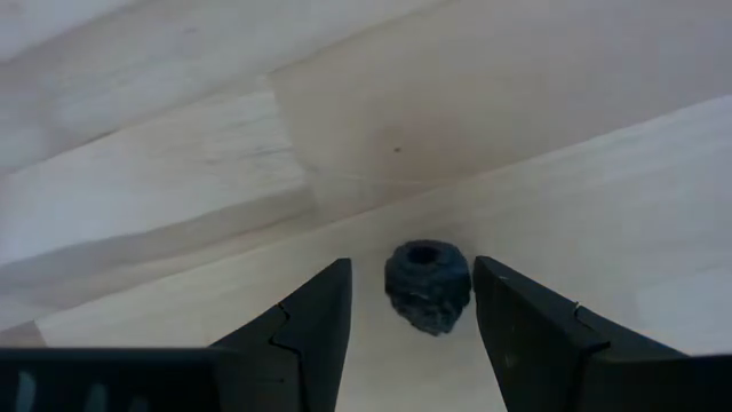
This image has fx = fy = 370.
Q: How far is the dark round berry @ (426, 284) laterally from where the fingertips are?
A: 0.5 centimetres right
